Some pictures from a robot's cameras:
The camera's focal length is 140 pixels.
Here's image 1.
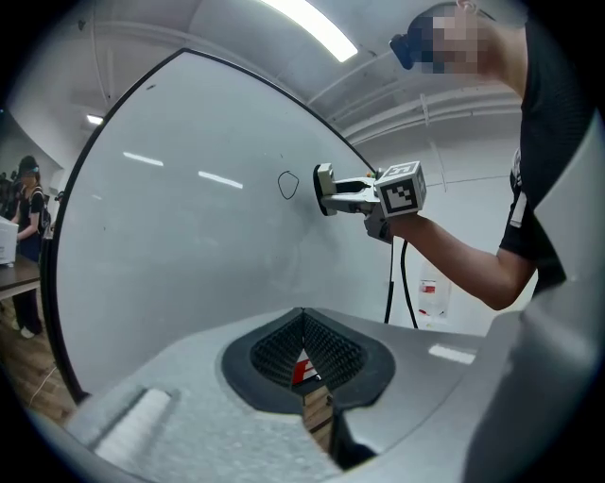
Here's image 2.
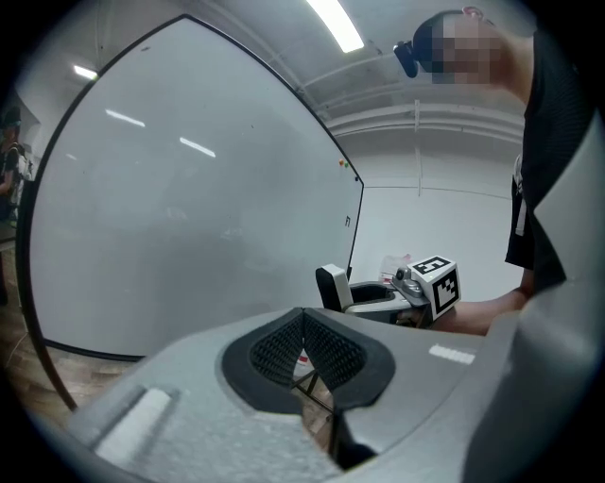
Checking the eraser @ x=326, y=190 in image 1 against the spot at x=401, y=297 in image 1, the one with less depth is the eraser @ x=326, y=190 in image 1.
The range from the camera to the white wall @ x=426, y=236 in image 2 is one hundred fifteen centimetres.
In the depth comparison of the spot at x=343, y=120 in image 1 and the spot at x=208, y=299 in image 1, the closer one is the spot at x=208, y=299 in image 1.
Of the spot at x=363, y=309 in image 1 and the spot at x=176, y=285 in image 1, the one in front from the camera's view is the spot at x=176, y=285 in image 1.
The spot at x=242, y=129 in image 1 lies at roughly twenty-seven centimetres from the camera.
